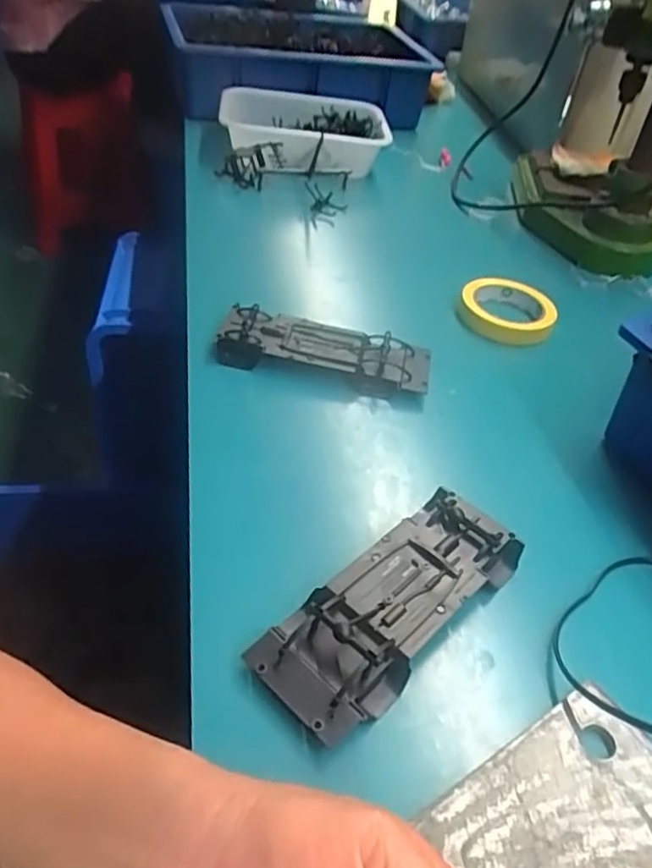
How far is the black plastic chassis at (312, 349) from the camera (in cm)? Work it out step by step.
Edges: (217, 331), (428, 375)
Real size ≈ 19.7 cm
Size in pixels = √((428 - 217)² + (375 - 331)²) = 216 px
Focal length ≈ 650 px
Depth = focal length · real size / size in pixels = 650 · 19.7 / 216 = 59.3 cm
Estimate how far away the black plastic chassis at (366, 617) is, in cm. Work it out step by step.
Edges: (288, 709), (488, 516)
Real size ≈ 17.2 cm
Size in pixels = √((488 - 288)² + (709 - 516)²) = 278 px
Depth = focal length · real size / size in pixels = 650 · 17.2 / 278 = 40.2 cm
